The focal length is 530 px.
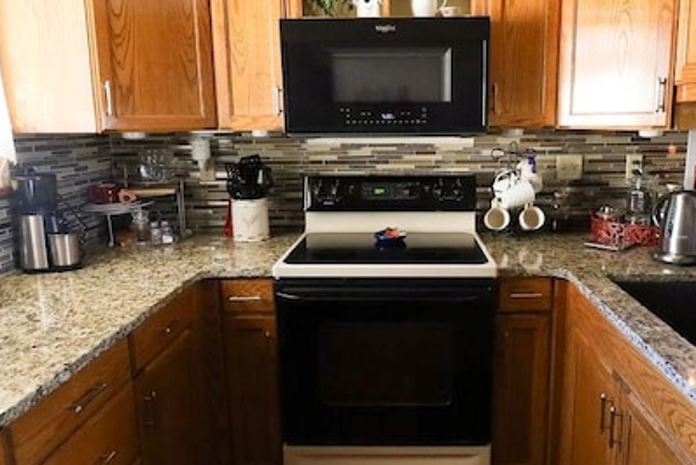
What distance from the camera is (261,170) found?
2.14 m

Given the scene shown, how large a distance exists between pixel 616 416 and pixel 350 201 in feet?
4.02

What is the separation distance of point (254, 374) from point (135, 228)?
0.78m

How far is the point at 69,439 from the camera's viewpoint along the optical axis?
117 cm

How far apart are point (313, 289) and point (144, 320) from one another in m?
0.51

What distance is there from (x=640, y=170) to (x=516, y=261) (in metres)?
0.81

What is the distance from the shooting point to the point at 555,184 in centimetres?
218

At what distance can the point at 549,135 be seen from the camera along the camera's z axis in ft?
6.97

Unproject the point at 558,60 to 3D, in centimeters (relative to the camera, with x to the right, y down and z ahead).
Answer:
(76, -62, 180)

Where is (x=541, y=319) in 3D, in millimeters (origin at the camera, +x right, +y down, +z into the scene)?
(661, 291, 1753)

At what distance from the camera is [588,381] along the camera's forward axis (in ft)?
5.07

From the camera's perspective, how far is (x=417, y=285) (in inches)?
66.8

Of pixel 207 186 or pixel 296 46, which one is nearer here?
pixel 296 46

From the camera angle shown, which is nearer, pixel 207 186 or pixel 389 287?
pixel 389 287

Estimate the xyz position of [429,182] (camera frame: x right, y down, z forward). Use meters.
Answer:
(0.34, -0.21, 2.12)

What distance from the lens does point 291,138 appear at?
2.24 m

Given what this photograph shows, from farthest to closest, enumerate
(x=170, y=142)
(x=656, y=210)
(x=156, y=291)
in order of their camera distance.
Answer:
1. (x=170, y=142)
2. (x=656, y=210)
3. (x=156, y=291)

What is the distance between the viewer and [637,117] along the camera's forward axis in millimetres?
1682

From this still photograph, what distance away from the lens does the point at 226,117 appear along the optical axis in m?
1.97

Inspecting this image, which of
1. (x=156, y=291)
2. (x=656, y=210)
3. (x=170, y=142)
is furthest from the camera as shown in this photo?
(x=170, y=142)

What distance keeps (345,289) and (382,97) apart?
2.19ft

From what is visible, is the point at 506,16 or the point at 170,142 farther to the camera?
the point at 170,142

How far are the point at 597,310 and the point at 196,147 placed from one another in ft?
5.44
